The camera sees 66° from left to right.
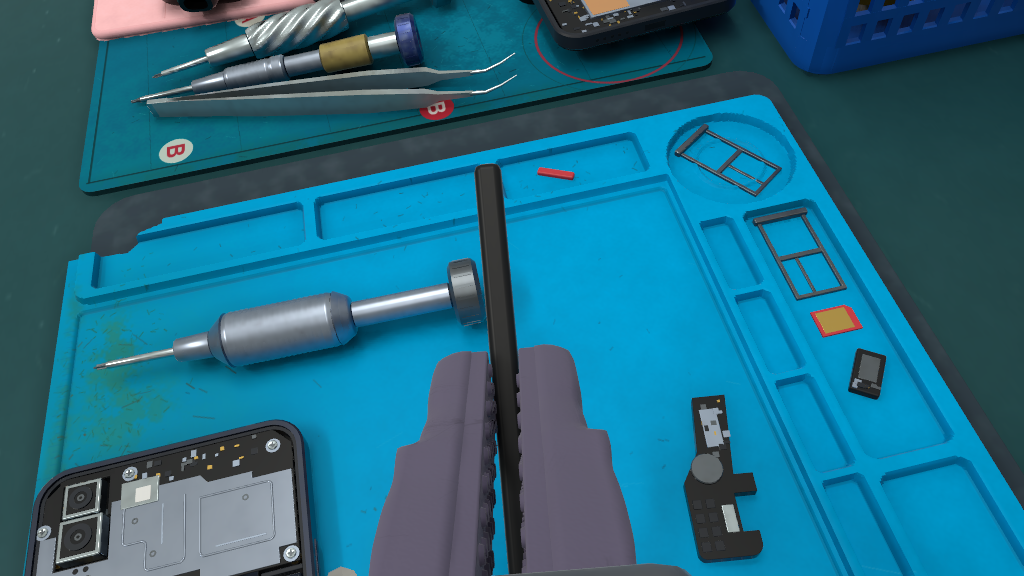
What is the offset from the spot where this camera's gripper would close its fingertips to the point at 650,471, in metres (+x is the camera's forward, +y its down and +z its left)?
(0.043, 0.029, -0.038)

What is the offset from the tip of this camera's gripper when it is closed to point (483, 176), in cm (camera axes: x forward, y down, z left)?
(0.5, -4.5, 0.5)

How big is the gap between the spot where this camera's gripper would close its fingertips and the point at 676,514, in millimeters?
68

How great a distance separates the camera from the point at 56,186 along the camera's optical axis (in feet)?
0.97

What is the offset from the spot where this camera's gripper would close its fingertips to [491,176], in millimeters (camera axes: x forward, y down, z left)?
(5, -45, 3)

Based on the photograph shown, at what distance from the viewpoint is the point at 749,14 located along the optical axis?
0.33m

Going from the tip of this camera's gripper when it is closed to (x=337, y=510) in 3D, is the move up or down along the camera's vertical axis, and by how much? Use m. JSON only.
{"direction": "down", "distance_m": 0.039}

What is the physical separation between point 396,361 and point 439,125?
4.18 inches

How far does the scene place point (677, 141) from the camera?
0.28 meters

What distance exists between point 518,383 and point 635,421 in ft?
0.24

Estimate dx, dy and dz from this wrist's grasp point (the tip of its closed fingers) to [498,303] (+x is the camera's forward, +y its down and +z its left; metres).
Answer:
(0.001, -0.017, 0.002)

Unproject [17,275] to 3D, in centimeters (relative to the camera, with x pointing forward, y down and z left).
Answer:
(27.3, -0.4, 17.1)

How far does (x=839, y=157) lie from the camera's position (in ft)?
0.91

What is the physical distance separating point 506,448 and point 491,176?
59 mm

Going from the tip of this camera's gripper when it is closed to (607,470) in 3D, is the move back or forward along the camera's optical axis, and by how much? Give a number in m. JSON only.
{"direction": "back", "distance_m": 0.051}

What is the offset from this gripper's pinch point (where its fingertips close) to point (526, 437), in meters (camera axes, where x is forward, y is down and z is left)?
(-0.039, 0.004, -0.003)

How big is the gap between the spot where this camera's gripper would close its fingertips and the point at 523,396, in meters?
0.03

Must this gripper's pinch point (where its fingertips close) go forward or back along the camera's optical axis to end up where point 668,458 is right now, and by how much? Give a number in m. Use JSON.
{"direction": "forward", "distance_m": 0.045}

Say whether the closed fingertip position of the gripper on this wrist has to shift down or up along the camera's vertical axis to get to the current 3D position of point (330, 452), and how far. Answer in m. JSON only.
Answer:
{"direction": "down", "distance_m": 0.026}

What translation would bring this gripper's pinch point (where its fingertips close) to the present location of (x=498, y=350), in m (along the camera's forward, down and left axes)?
(-0.001, -0.007, 0.002)
